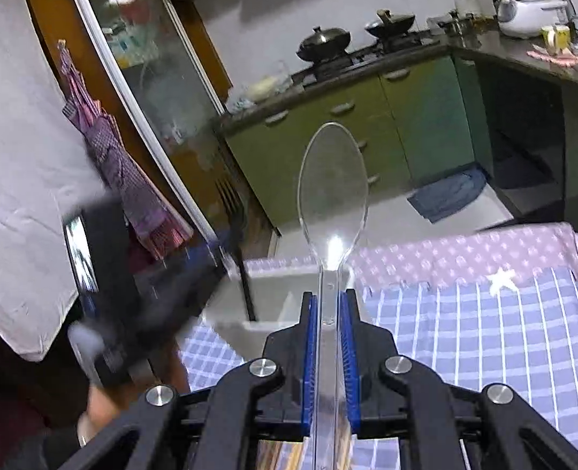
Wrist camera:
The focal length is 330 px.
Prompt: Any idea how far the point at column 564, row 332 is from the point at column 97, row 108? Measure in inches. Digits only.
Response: 58.3

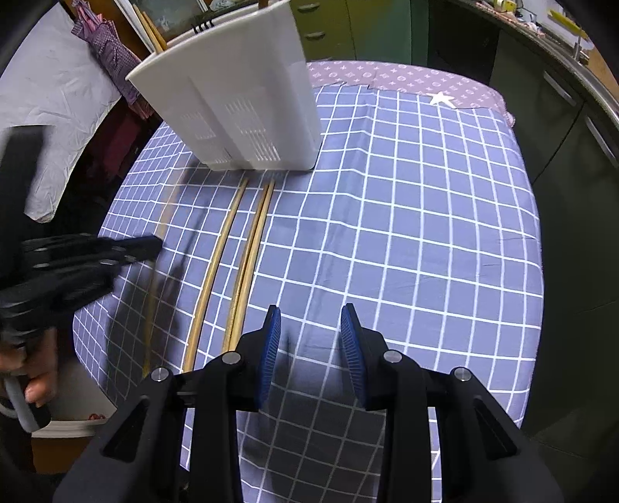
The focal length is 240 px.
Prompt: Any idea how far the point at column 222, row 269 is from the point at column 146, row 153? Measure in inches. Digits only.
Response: 12.6

